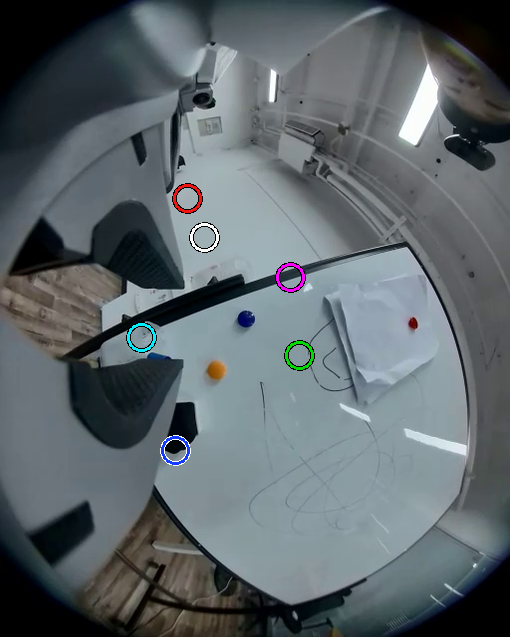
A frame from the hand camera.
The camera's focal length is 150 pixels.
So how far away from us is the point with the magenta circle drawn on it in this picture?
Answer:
28.7 centimetres from the camera.
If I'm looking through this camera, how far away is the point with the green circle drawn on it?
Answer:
It's about 24.4 centimetres away.
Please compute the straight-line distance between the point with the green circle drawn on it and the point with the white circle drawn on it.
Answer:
I get 173.6 centimetres.
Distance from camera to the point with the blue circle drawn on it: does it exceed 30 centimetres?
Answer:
no
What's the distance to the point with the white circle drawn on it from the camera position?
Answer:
Depth: 151.3 centimetres.
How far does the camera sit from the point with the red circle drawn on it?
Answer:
It's 178.0 centimetres away.
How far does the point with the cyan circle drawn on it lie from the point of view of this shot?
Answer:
Looks like 24.1 centimetres.
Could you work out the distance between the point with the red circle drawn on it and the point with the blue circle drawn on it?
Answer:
I get 274.6 centimetres.
